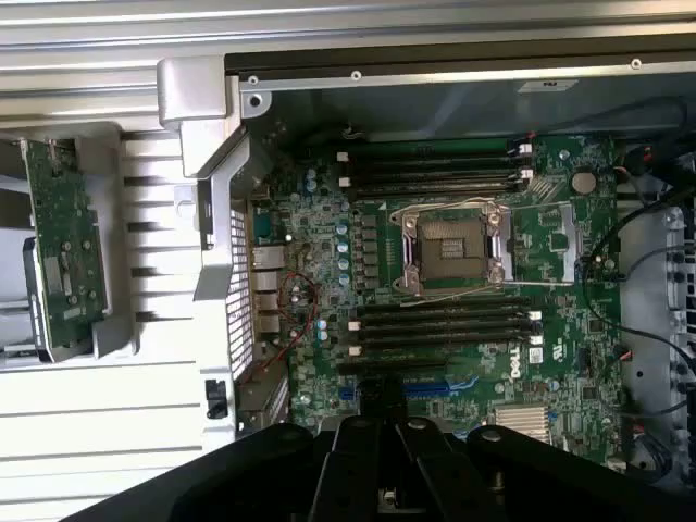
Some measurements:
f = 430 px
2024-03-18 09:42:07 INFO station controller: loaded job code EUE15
**Question:** What's the depth of the surface at column 679, row 461 in this frame? Give it in cm. Return JSON.
**Answer:** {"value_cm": 35.3}

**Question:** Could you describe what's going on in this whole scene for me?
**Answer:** An open computer case lies on a ribbed, light-coloured surface, showing a green Dell motherboard with an exposed processor socket, memory slots and loose cables. To the left, a separate green circuit board stands in a grey holder. A black gripper reaches in from the bottom of the view.

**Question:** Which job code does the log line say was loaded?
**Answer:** The log line says job code EUE15 was loaded.

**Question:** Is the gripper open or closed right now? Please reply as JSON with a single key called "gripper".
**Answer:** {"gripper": "closed"}

